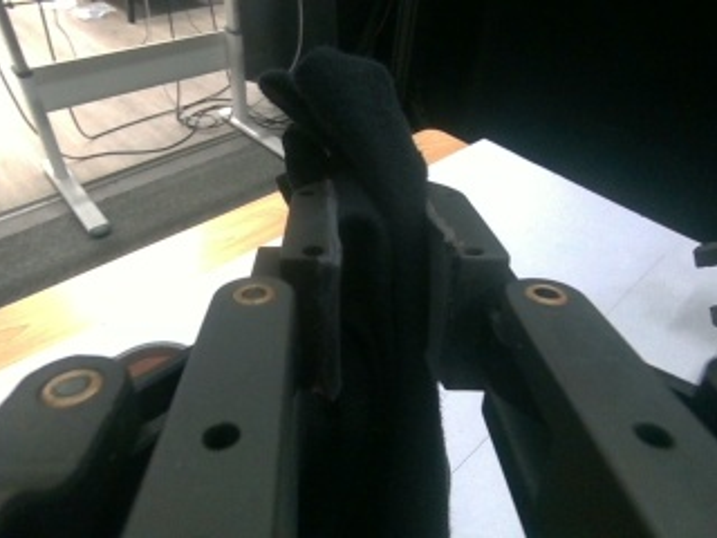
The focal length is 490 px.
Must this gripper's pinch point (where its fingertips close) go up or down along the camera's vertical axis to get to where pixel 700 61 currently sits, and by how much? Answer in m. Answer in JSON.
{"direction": "up", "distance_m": 0.430}

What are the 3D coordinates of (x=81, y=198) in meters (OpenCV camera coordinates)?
(-0.940, -0.239, 1.611)

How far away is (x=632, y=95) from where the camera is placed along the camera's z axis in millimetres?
1184

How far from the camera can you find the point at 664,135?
1.143 m

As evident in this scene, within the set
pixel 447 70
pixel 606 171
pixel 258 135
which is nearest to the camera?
pixel 606 171

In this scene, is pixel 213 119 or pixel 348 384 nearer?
pixel 348 384

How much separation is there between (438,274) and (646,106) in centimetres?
131.3

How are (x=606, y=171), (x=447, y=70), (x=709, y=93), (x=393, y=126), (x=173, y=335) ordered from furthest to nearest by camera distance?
(x=447, y=70), (x=606, y=171), (x=709, y=93), (x=173, y=335), (x=393, y=126)

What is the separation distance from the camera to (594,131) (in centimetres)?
129.8

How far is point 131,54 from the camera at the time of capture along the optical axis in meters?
1.658

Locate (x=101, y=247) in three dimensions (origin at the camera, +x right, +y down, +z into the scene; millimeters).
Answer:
(-810, -67, 1501)

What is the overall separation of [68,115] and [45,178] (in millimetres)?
540

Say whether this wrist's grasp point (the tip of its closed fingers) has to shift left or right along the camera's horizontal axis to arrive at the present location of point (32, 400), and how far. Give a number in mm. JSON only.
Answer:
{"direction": "left", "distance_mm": 41}

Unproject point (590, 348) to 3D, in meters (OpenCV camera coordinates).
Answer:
(0.032, 0.011, 0.068)

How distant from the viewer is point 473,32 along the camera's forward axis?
155.5 centimetres

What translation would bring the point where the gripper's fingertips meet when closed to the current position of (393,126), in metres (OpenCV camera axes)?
(0.007, -0.027, 0.000)

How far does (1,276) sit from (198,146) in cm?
93.1

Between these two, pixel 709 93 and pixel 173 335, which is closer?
pixel 173 335

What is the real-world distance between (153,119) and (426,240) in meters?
2.376

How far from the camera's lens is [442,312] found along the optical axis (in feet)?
0.305

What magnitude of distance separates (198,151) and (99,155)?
15.12 inches

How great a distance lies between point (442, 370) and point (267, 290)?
38mm

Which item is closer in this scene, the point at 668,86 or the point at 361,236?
the point at 361,236

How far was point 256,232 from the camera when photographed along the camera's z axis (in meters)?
0.586

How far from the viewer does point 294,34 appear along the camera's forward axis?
1.989 m

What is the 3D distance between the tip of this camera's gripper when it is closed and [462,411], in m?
0.329

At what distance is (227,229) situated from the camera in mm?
586
